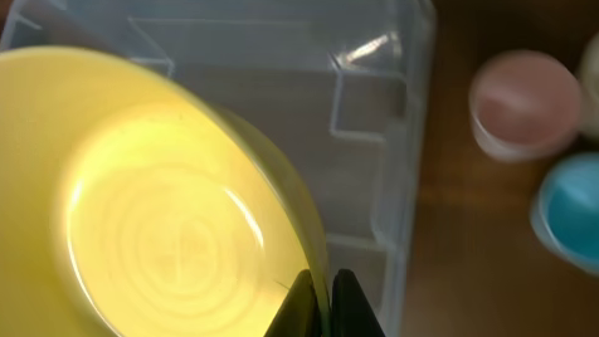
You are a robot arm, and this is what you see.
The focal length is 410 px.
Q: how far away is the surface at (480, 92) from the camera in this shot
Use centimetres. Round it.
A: 30 centimetres
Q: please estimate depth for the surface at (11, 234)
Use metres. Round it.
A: 0.14 metres
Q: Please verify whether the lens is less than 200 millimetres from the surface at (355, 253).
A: no
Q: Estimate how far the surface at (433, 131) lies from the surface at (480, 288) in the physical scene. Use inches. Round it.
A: 6 inches
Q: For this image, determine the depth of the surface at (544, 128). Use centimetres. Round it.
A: 29 centimetres
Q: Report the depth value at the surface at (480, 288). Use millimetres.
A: 351 millimetres
